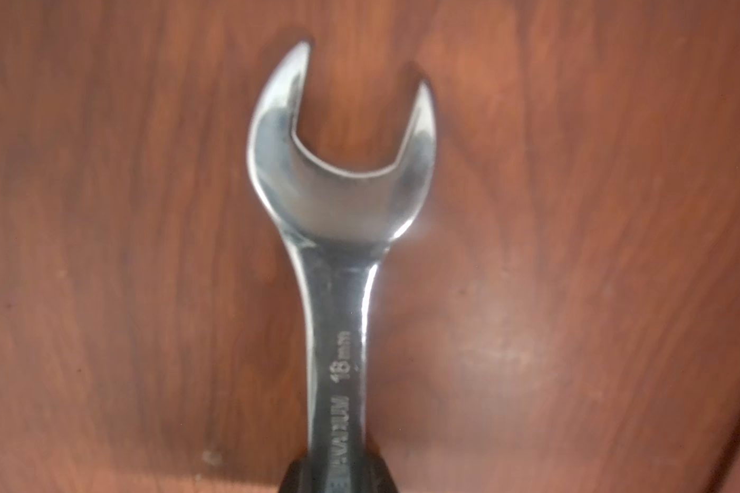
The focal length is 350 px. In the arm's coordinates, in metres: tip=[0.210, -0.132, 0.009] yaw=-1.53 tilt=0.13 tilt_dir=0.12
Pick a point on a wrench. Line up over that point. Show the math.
Wrench: at (341, 213)
Spot straight below the gripper: (341, 463)
Gap right in the image: about 0.000 m
Gap up in the image: about 0.065 m
Image right, in the arm's axes = (cos(yaw), sin(yaw)) = (cos(-1.53), sin(-1.53)) = (0.041, -0.999)
Image up, in the arm's axes = (-sin(yaw), cos(yaw)) = (0.999, 0.041)
Move = gap right * image right + gap up * image up = 0.000 * (0.041, -0.999) + 0.065 * (0.999, 0.041) = (0.065, 0.003) m
Target = tip + move = (0.210, -0.132) + (0.065, 0.003) = (0.275, -0.129) m
Length of the move = sqrt(0.065^2 + 0.003^2) = 0.065 m
Lined up to begin with (within 0.02 m)? 0.065 >= 0.02, so no
